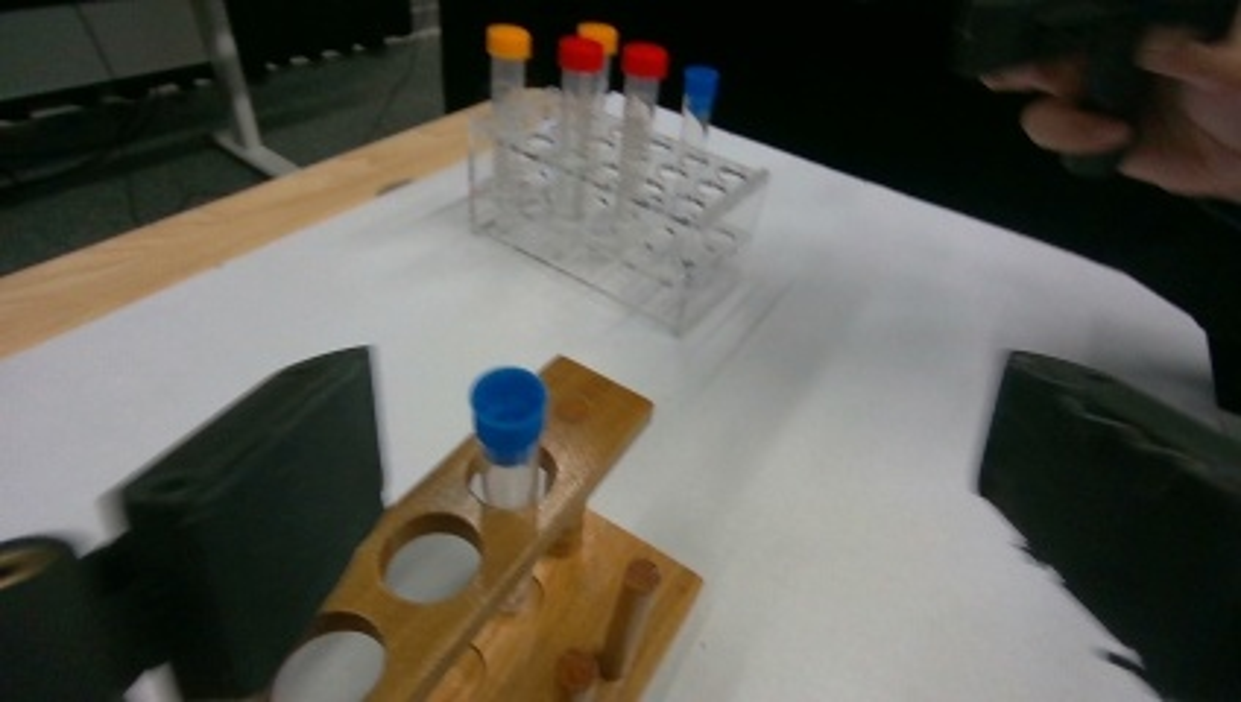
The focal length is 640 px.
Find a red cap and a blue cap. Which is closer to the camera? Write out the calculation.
Red cap: pixel (645, 57), depth ≈ 31.1 cm
Blue cap: pixel (510, 390), depth ≈ 13.8 cm
Comparison: 13.8 < 31.1
Closer: blue cap
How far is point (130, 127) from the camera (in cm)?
170.3
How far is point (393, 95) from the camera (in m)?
2.072
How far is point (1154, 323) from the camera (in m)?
0.419
